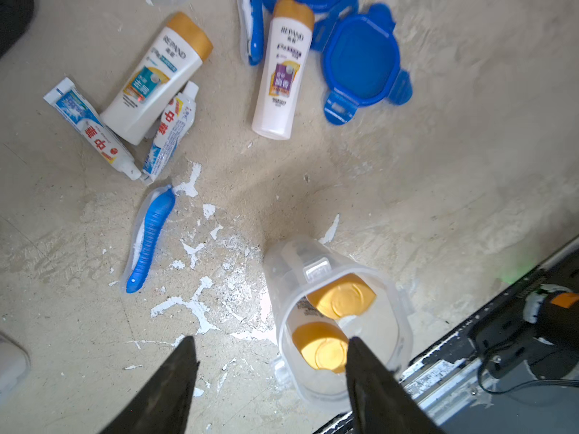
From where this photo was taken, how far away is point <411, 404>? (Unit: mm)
About 67 mm.
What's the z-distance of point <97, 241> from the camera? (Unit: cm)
About 23.4 cm.
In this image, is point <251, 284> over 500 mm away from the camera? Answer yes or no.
No.
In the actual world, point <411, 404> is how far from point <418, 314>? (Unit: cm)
About 28.6 cm.
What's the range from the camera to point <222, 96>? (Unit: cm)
About 24.5 cm.
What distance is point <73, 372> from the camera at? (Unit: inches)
About 9.4 in.
